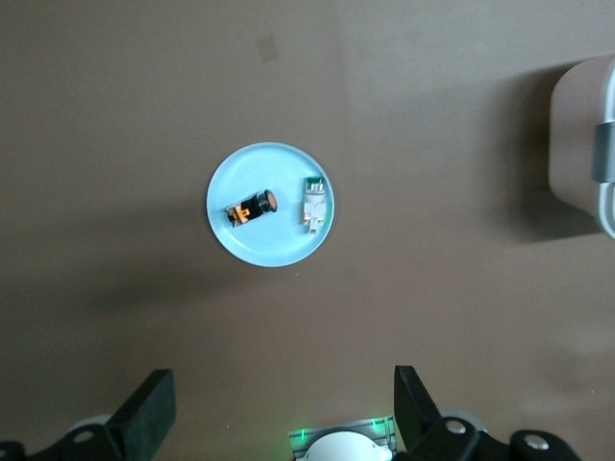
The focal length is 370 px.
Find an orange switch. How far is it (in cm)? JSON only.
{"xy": [253, 209], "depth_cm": 52.1}
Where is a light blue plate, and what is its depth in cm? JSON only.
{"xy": [271, 248], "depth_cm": 57.7}
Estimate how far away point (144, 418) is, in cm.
12.2
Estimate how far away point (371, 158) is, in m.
0.542
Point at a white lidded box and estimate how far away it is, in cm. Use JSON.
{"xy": [582, 144], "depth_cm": 44.2}
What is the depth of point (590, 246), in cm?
59.2
